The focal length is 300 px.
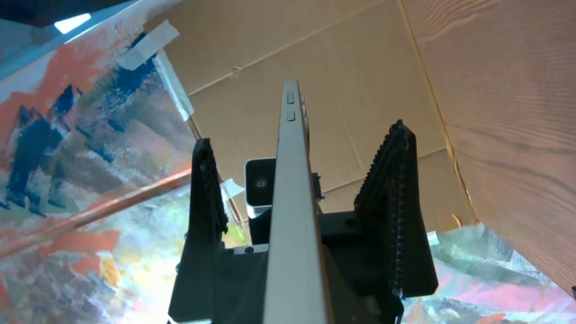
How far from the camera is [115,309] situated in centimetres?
102.4

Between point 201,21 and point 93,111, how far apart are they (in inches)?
16.64

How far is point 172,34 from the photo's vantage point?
77.6cm

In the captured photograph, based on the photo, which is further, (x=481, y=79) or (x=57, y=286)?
(x=57, y=286)

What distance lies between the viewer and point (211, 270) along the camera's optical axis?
0.428 feet

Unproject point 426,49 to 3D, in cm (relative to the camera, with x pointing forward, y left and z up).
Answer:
(63.7, -29.8, 24.2)

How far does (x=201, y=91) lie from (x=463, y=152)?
0.661 meters

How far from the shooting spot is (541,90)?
13.24 inches

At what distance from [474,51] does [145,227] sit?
95.5 centimetres

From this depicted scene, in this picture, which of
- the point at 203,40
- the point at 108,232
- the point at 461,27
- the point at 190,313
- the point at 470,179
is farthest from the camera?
the point at 108,232

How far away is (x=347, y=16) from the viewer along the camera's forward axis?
0.702 m

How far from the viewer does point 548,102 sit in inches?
13.16

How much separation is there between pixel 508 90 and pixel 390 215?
0.384m

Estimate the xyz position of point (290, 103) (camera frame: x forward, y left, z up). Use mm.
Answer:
(136, -1, 27)

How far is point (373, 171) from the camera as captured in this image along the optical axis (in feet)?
0.484

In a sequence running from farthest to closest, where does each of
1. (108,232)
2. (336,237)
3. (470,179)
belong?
(108,232) > (470,179) > (336,237)

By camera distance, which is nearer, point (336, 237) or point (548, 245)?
point (336, 237)

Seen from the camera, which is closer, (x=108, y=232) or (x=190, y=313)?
(x=190, y=313)

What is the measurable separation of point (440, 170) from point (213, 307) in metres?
0.752

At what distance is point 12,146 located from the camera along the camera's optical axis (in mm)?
937

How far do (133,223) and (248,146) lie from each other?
0.466m

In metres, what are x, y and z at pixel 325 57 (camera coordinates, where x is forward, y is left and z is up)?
(0.731, -0.092, 0.259)

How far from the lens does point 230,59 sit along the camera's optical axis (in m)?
0.768
